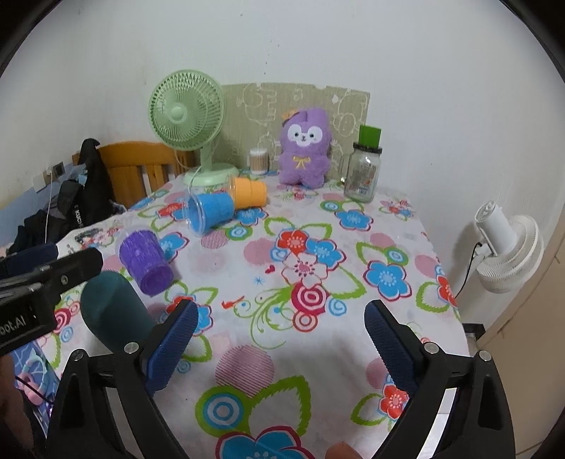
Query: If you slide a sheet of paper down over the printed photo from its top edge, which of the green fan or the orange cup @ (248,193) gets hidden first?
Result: The green fan
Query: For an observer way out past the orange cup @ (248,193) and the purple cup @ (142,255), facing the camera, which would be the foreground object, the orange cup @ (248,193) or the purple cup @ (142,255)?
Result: The orange cup
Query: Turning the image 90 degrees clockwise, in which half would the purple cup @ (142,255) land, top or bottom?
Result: Top
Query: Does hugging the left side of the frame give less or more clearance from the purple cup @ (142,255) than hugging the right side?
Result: Less
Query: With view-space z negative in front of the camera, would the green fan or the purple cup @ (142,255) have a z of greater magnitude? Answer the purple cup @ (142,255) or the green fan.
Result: The green fan
